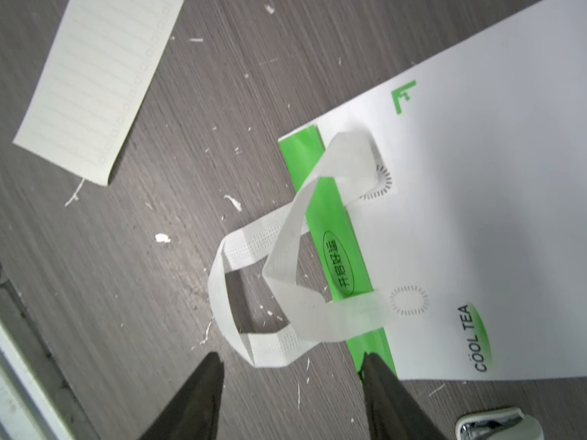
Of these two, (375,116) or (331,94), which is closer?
(375,116)

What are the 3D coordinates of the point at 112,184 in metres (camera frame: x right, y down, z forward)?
(-0.134, -0.025, 0.194)

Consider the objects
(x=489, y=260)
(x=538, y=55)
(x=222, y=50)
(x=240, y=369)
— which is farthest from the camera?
(x=240, y=369)

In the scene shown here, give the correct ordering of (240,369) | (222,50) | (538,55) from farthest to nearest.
(240,369)
(222,50)
(538,55)

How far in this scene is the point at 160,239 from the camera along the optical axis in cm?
19.7

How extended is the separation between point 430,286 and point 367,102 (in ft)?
0.38

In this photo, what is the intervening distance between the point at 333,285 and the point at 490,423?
0.18 metres

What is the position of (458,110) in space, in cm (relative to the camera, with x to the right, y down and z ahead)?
(9.0, -5.6, 13.7)

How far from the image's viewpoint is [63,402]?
8.32 inches

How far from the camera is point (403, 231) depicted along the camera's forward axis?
16.4 cm

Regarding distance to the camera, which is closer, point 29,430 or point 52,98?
point 52,98

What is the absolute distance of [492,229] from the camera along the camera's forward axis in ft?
0.47

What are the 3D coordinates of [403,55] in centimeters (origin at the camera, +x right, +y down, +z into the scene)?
(8.2, -11.5, 18.9)

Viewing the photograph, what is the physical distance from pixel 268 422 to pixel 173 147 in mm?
217

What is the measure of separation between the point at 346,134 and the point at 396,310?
118mm

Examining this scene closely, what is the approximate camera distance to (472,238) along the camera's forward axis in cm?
14.9

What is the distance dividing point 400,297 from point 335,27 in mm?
188

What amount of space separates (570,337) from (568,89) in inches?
4.87

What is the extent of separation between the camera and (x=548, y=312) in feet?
0.47

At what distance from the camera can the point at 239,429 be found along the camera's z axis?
211 mm

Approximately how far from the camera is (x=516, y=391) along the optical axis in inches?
8.37

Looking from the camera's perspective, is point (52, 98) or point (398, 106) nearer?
point (398, 106)

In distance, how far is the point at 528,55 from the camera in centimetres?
12.3
